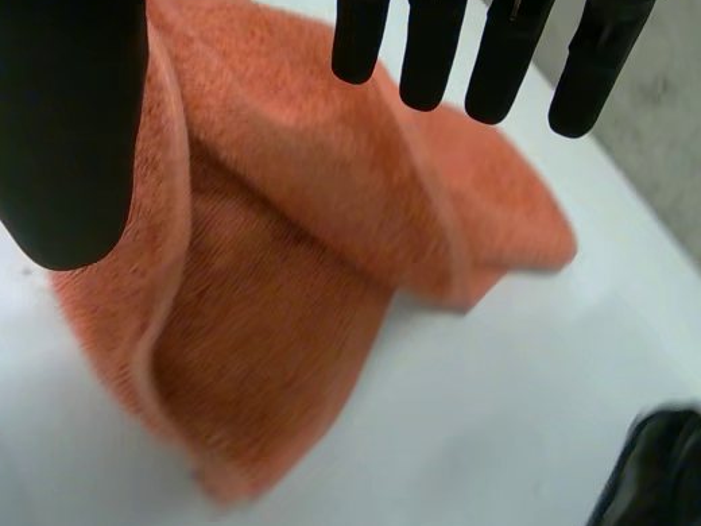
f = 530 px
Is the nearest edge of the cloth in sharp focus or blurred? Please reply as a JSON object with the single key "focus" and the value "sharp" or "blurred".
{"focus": "blurred"}
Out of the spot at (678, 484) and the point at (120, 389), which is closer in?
the point at (120, 389)
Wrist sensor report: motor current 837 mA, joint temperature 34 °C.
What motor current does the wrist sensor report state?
The reported motor current is 837 mA.
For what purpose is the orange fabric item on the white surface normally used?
It is normally used for drying or wiping things.
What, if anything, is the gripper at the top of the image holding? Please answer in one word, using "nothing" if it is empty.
Nothing
